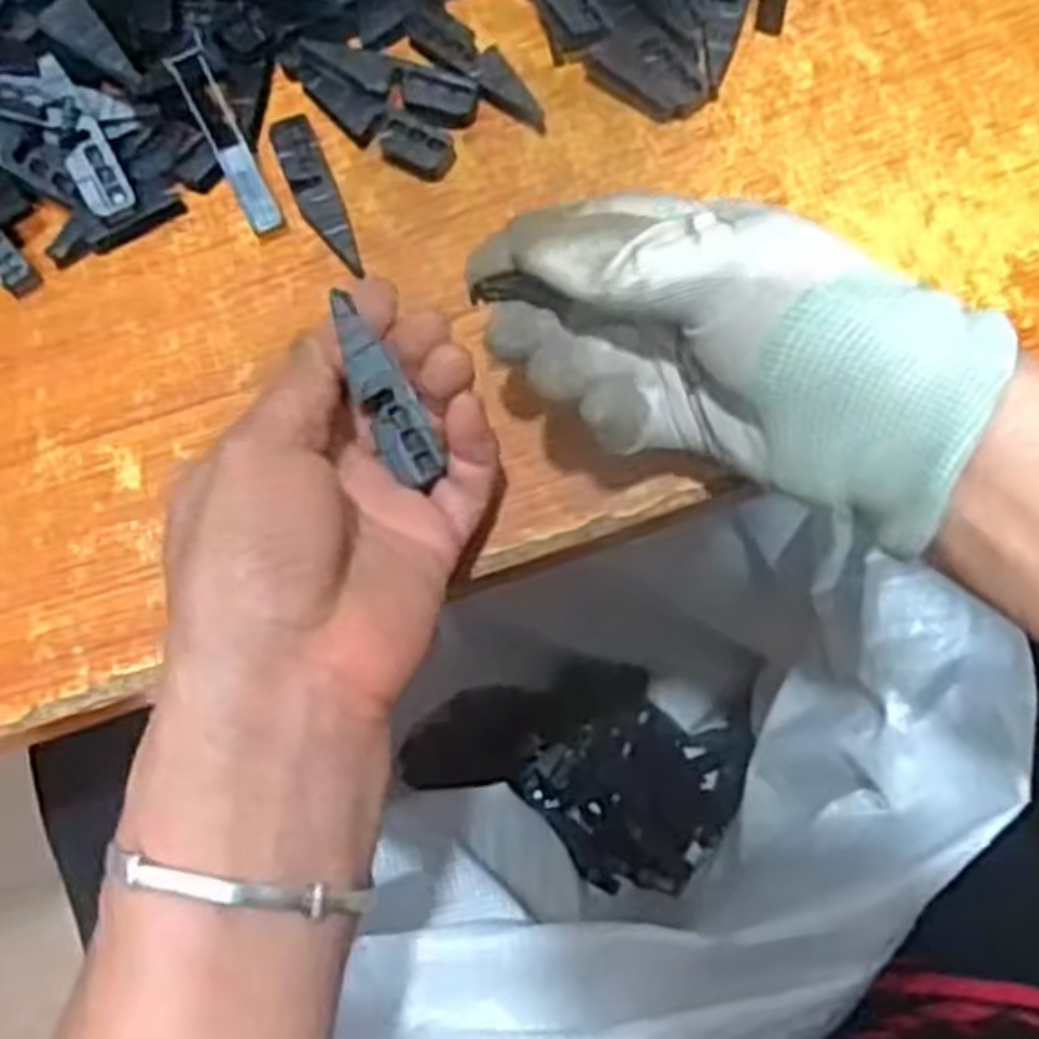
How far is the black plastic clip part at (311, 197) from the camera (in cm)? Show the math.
Endpoints: (288, 117), (356, 277)
Actual size ≈ 6.3 cm
Size in the image = sqrt((356 - 288)^2 + (277 - 117)^2) = 174 px
Focal length ≈ 1170 px
Distance from the camera = focal length * actual size / size in the image = 1170 * 6.3 / 174 = 42.4 cm
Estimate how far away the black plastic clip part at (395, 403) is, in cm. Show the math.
Endpoints: (333, 290), (430, 491)
Actual size ≈ 7.0 cm
Size in the image = sqrt((430 - 333)^2 + (491 - 290)^2) = 223 px
Distance from the camera = focal length * actual size / size in the image = 1170 * 7.0 / 223 = 36.7 cm
